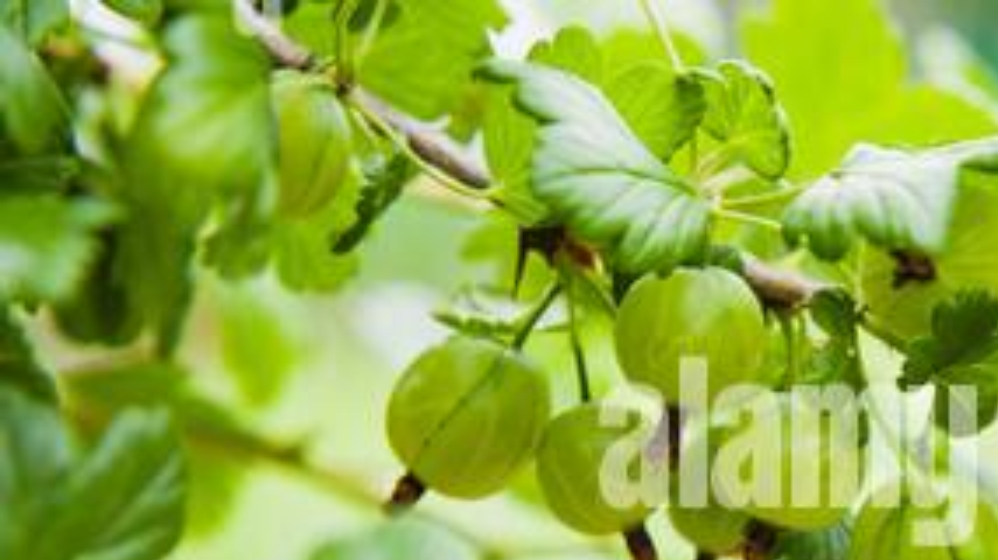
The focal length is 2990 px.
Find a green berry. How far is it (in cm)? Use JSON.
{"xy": [467, 414], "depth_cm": 31.7}
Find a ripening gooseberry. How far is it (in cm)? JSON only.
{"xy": [950, 271], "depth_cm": 31.1}
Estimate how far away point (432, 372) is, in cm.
31.9
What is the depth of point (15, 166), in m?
0.292
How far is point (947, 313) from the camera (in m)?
0.300
